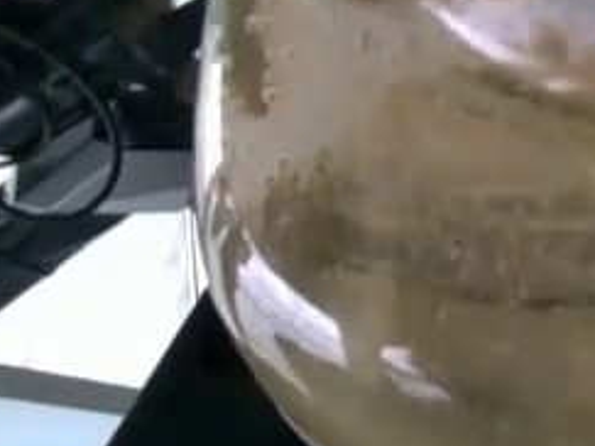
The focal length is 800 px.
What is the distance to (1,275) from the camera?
2.195ft

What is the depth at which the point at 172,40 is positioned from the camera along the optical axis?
1.790ft

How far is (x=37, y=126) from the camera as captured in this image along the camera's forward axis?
0.584 meters

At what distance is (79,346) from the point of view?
1.799 m

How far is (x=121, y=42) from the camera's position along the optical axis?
0.534 metres
